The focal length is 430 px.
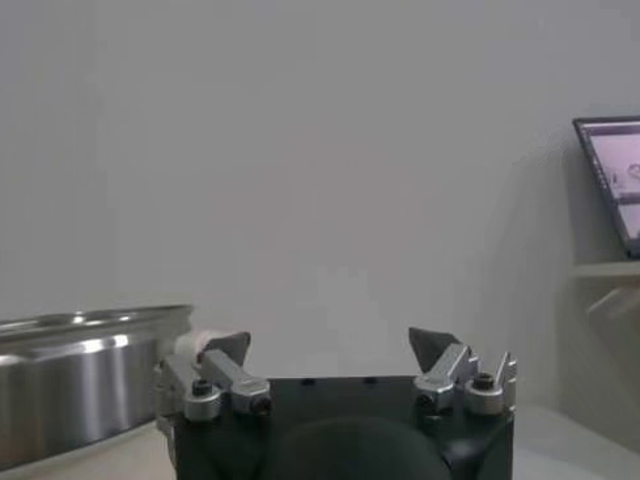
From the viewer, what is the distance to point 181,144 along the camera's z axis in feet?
2.260

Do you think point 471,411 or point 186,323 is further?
point 186,323

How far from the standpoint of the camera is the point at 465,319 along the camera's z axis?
689mm

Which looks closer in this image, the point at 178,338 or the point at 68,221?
the point at 178,338

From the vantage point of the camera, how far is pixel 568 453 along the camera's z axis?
479mm

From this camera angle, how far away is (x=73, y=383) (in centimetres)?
25.6

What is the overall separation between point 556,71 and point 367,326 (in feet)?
1.792

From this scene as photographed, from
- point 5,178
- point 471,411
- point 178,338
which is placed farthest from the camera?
point 5,178

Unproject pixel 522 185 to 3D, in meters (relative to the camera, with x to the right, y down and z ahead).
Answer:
(0.338, -0.091, 0.716)

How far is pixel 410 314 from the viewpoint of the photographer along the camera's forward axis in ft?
2.257

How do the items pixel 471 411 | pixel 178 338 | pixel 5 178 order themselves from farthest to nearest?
pixel 5 178 → pixel 178 338 → pixel 471 411

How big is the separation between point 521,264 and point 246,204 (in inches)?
17.98

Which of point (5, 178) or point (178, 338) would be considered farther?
point (5, 178)

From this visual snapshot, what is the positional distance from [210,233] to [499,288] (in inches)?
18.63

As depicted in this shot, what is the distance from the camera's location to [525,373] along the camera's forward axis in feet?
2.229

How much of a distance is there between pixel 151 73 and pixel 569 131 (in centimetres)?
70.3

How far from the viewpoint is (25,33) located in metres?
0.680

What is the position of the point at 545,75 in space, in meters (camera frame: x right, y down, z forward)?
(0.387, -0.283, 0.740)

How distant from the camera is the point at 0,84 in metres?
0.668

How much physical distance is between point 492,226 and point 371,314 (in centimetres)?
24.7

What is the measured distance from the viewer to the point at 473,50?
734 mm

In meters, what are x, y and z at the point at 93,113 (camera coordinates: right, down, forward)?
(-0.358, -0.200, 0.680)

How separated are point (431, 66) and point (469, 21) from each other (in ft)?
0.352
